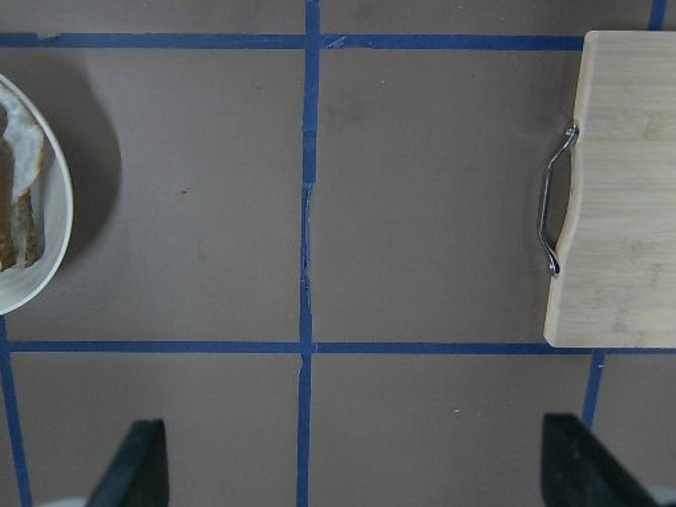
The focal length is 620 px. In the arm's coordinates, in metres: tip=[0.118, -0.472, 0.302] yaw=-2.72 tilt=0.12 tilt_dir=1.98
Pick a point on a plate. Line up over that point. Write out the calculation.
Plate: pixel (57, 235)
Spot straight below the gripper: (320, 190)
Offset right in the image: about -0.195 m
Offset up in the image: about -0.027 m
Image right, in the arm's axes = (cos(yaw), sin(yaw)) = (cos(-2.72), sin(-2.72)) = (-0.912, -0.409)
Image up, in the arm's axes = (-sin(yaw), cos(yaw)) = (0.409, -0.912)
Move = offset right * image right + offset up * image up = -0.195 * (-0.912, -0.409) + (-0.027) * (0.409, -0.912) = (0.167, 0.104) m
New position = tip + move = (0.118, -0.472) + (0.167, 0.104) = (0.285, -0.368) m
Distance to move = sqrt(0.167^2 + 0.104^2) = 0.197 m
Already lined up (within 0.02 m)? 0.197 >= 0.02, so no
